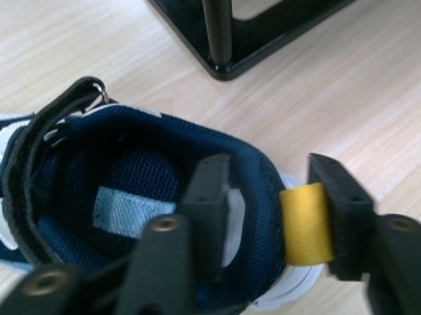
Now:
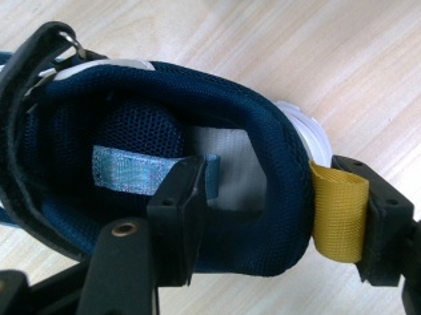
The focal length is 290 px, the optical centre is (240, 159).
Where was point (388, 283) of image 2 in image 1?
on the gripper
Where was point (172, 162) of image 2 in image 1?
[167, 206]
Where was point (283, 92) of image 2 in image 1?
[280, 164]
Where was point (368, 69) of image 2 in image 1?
[359, 148]
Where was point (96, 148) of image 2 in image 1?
[101, 189]
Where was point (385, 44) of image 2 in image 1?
[373, 128]
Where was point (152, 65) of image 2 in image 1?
[160, 114]
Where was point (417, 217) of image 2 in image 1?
out of view
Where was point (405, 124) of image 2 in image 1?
[401, 199]
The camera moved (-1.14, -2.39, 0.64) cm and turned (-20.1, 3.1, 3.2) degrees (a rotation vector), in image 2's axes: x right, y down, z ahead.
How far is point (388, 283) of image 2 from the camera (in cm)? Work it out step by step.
Same point in image 1: it moves with the camera, so can't triangulate
Estimated depth ≈ 7.5 cm
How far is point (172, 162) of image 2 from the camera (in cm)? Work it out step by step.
Same point in image 1: (167, 206)
Lens distortion: small
Without the rotation = (167, 206) rotated by (20.1, -3.1, -3.2) degrees = (150, 108)
Parallax in y = 108 - 162 = -54 px
Pixels from centre = 108 - 159 = -51 px
Depth = (focal length * move down - pixels from centre * move ahead) / parallax = (290 * (-2.39) - (-51) * 0.64) / (-54) = (-693.1 - (-32.64)) / (-54) = -660.46 / (-54) = 12.2 cm
